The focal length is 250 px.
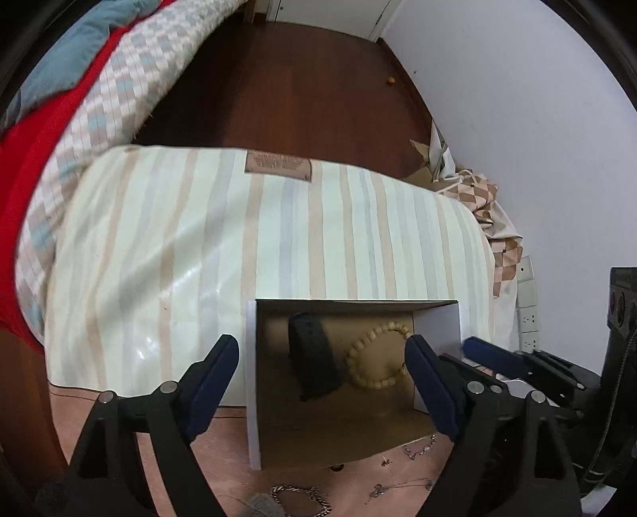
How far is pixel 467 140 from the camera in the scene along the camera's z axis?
2.783 ft

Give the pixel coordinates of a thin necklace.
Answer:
(378, 490)

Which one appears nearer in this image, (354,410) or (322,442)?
(322,442)

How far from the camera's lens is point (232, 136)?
0.759 metres

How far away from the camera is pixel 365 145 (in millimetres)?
932

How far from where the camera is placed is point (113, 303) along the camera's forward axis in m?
0.165

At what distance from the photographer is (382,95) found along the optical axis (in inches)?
43.19

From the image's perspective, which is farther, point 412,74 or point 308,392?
point 412,74

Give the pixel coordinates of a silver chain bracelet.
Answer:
(303, 497)

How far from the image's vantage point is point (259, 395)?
193mm

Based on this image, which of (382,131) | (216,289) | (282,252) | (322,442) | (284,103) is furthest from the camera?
(382,131)

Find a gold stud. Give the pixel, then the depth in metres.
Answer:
[385, 461], 0.206 metres

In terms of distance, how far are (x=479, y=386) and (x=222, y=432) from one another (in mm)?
210

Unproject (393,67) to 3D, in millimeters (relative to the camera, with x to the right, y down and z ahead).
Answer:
(539, -1488, 1264)

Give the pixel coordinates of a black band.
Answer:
[315,358]

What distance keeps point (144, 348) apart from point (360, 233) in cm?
25.0

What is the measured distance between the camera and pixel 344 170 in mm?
280

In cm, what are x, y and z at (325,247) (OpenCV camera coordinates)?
(0.6, -2.2, 24.8)

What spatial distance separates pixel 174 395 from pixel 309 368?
147 mm

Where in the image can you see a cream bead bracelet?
(378, 358)

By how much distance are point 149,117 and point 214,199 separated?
0.282m

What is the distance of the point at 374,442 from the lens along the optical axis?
161 mm
